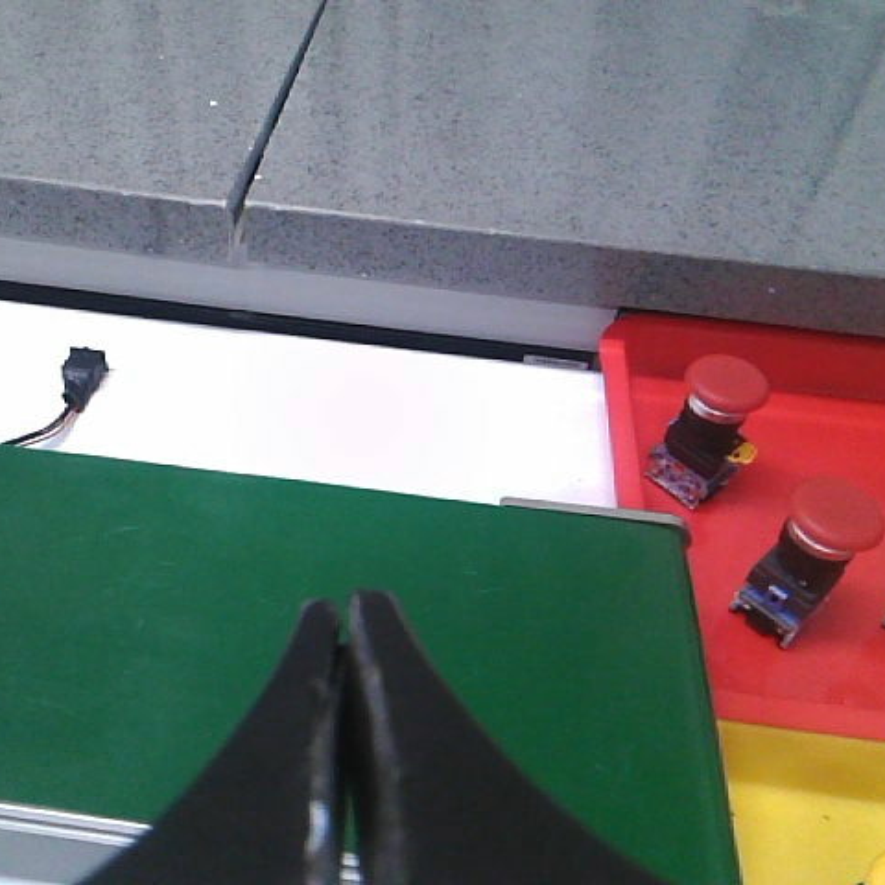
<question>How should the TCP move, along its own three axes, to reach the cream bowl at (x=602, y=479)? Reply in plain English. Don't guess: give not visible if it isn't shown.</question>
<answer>not visible</answer>
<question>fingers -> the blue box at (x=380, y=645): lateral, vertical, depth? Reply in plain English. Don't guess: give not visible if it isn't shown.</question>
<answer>not visible</answer>
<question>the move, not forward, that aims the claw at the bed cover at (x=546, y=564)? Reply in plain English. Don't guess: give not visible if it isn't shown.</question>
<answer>not visible</answer>
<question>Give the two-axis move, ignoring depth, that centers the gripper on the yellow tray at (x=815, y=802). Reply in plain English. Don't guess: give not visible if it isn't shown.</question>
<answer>About 187 millimetres to the right and 201 millimetres down.</answer>
